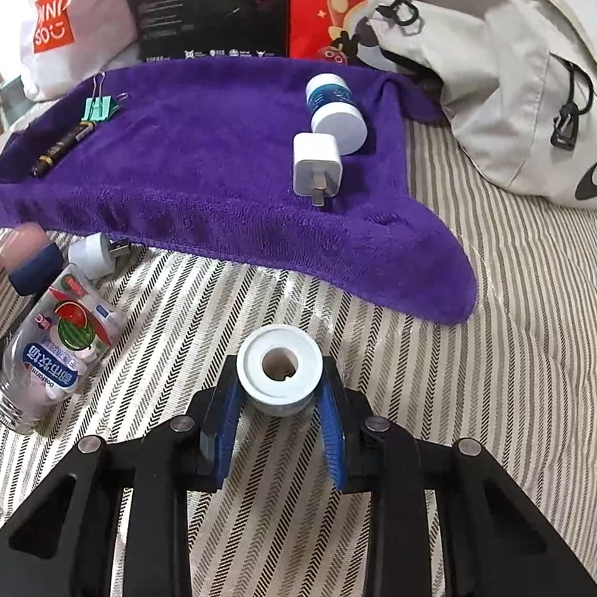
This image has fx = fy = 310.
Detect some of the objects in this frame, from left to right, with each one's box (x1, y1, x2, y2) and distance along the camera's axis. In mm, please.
1. white power adapter: [293, 133, 343, 207]; 156 mm
2. white pill bottle: [306, 73, 368, 155]; 170 mm

